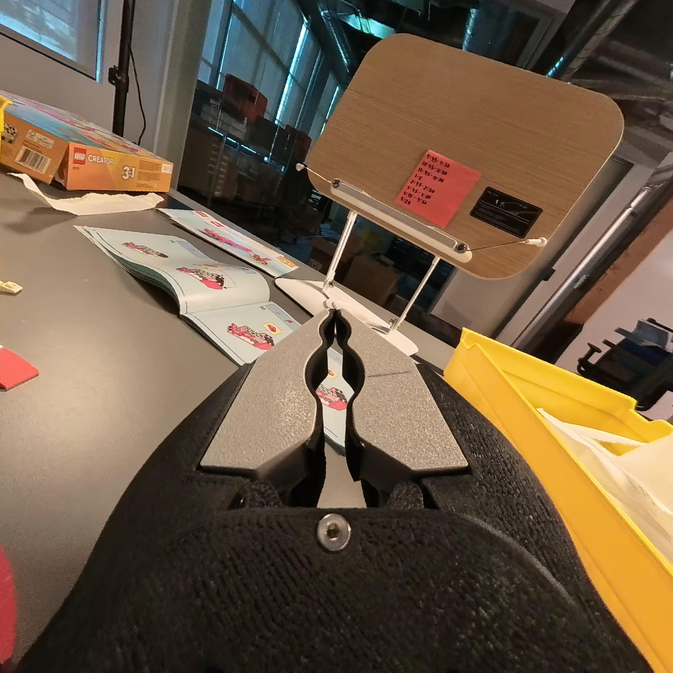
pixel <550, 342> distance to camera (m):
2.46
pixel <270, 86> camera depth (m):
4.16
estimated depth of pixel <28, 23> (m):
2.05
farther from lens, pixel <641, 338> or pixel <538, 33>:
pixel <538, 33>
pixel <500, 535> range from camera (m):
0.05
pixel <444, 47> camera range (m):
0.37
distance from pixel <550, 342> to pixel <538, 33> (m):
2.44
